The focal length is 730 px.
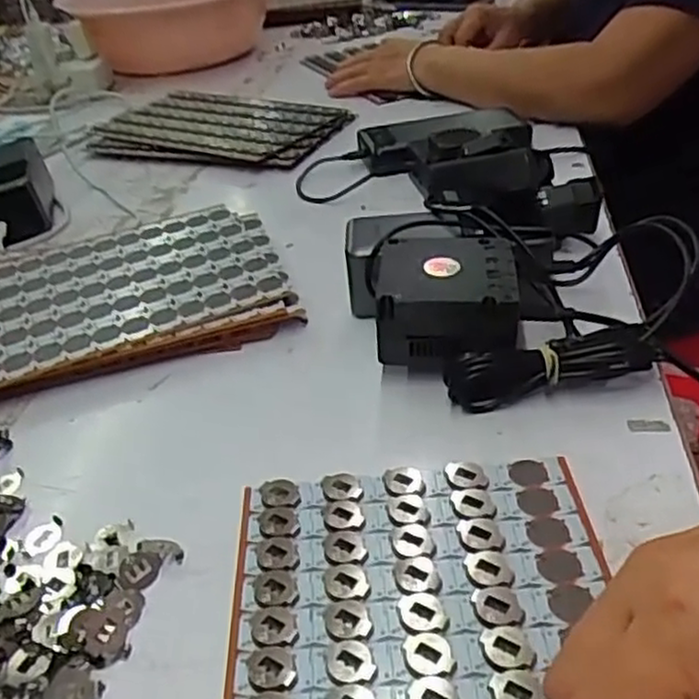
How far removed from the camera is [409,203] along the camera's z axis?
24.83 inches

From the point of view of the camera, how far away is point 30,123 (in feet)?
2.68

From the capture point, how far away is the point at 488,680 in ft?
0.88

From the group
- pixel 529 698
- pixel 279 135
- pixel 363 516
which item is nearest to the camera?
pixel 529 698

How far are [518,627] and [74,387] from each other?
29.4 cm

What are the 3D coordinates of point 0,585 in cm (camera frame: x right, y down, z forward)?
(-15.7, 10.6, 32.6)

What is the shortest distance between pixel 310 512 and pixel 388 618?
0.221 ft

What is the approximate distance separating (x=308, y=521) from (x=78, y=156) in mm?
603

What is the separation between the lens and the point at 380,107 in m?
0.85

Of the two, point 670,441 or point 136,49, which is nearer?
point 670,441

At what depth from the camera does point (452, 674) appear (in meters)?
0.27

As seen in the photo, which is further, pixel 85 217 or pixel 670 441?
pixel 85 217

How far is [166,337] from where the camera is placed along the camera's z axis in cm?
45.4

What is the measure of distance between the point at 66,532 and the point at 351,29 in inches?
41.34

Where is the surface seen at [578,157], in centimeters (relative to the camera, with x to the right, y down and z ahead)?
(20.5, -17.2, 65.3)

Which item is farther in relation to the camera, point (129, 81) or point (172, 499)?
point (129, 81)

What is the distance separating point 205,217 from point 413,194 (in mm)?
182

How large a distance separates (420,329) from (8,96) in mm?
896

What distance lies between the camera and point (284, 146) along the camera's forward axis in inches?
28.70

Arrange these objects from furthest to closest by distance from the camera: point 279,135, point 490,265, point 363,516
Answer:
1. point 279,135
2. point 490,265
3. point 363,516

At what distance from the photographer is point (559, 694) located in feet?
0.73

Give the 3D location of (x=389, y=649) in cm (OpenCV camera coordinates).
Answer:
(1.6, 11.7, 28.3)

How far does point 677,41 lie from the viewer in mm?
645
